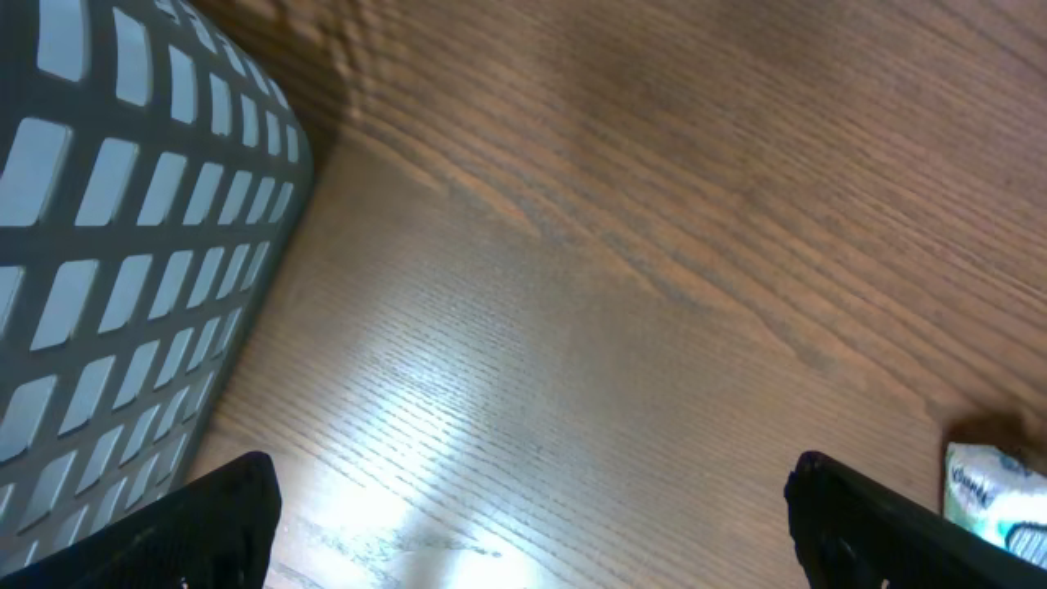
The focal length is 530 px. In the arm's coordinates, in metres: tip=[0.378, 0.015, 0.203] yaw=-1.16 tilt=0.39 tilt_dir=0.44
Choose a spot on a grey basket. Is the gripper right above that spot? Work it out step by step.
Grey basket: at (157, 161)
Going straight down, the gripper lands at: (529, 328)
Error right in the image ≈ -0.109 m
Error up in the image ≈ 0.067 m
Image right, in the arm's axes = (cos(yaw), sin(yaw)) = (cos(-1.16), sin(-1.16)) = (0.399, -0.917)
Image up, in the arm's axes = (-sin(yaw), cos(yaw)) = (0.917, 0.399)
Move = error right · image right + error up · image up = -0.109 · (0.399, -0.917) + 0.067 · (0.917, 0.399) = (0.018, 0.127) m
Target = tip + move = (0.378, 0.015) + (0.018, 0.127) = (0.396, 0.142) m
Length of the move = √(0.018² + 0.127²) = 0.128 m
Lined up (within 0.02 m)? 0.128 ≥ 0.02, so no
